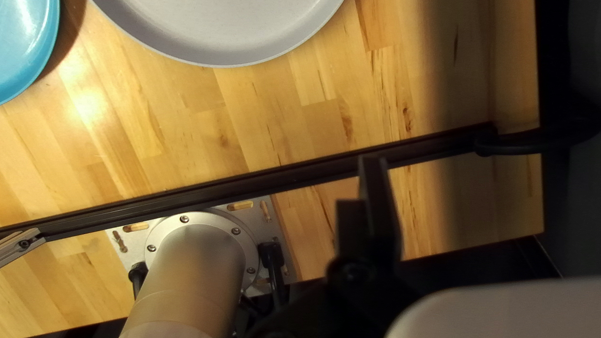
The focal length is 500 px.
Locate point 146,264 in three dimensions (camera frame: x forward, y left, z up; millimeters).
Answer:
(576, 175, -109)

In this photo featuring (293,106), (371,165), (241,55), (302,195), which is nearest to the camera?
(371,165)

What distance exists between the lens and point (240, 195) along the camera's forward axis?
1.736ft

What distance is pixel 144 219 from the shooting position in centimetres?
54.0

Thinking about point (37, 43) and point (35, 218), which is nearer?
point (37, 43)

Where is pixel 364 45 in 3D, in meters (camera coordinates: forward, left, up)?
(0.461, -0.059, 0.113)

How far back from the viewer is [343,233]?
12.2 cm

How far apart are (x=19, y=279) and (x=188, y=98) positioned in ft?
1.034

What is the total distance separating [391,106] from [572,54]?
241mm

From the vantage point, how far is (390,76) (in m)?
0.474

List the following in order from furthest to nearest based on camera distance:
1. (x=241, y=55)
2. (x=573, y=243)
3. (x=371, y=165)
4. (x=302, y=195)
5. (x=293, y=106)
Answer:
(x=573, y=243)
(x=302, y=195)
(x=293, y=106)
(x=241, y=55)
(x=371, y=165)

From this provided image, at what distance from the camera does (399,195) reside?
1.748 ft

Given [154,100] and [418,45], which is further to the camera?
[154,100]

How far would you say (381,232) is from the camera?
109mm

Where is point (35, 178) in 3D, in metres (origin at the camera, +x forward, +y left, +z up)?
(0.533, 0.275, -0.010)

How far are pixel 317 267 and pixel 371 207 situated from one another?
0.475 m

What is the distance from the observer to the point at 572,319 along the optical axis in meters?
0.070

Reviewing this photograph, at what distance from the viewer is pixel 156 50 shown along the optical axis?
0.444 metres

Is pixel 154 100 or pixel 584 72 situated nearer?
pixel 154 100

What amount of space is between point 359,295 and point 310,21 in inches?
14.83

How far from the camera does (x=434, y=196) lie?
0.533 m

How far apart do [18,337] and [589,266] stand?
731 mm

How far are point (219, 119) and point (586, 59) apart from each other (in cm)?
39.5
